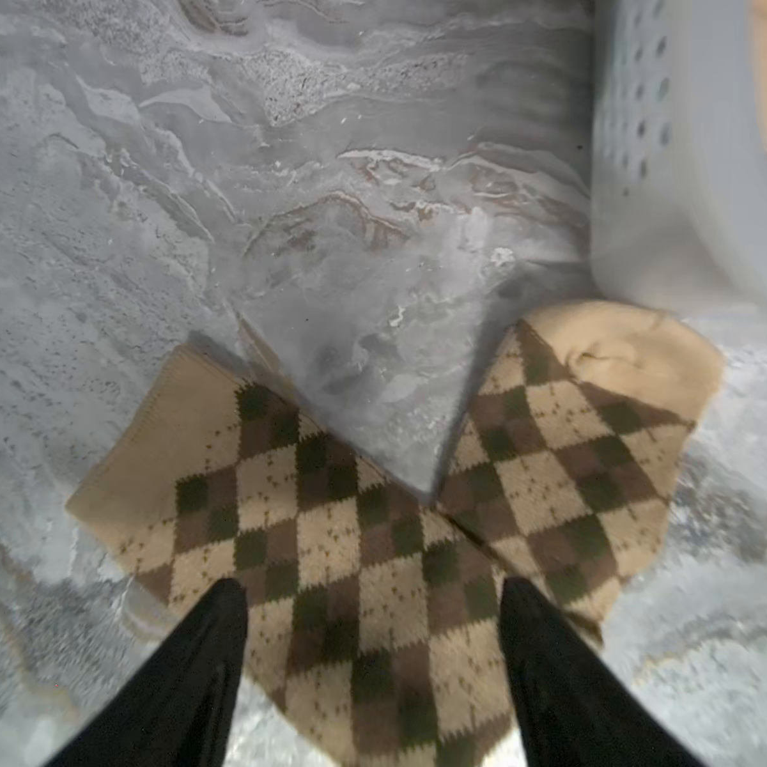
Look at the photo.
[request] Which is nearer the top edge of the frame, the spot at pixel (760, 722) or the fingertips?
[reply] The fingertips.
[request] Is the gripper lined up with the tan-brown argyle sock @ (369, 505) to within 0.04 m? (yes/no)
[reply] Yes.
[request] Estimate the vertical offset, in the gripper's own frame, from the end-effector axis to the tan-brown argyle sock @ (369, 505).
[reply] Down: 0.024 m.
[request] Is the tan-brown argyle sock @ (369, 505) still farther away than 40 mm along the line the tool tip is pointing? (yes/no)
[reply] Yes.
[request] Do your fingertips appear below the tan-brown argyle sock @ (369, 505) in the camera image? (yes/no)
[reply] Yes.
